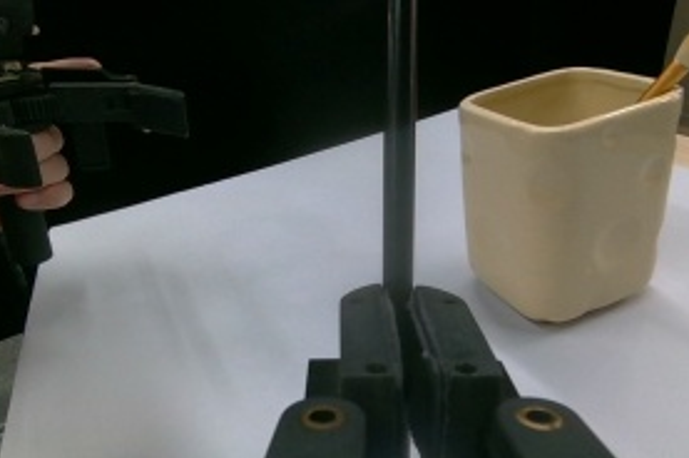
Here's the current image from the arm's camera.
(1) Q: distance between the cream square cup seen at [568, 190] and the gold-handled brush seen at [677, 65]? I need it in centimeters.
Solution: about 7.2 centimeters
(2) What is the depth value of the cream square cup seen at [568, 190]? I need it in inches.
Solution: about 9.5 inches
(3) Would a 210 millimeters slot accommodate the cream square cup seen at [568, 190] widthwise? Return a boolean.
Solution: true
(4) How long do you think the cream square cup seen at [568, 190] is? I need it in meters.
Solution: about 0.138 meters
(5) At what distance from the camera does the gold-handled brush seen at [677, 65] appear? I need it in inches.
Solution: about 9.3 inches
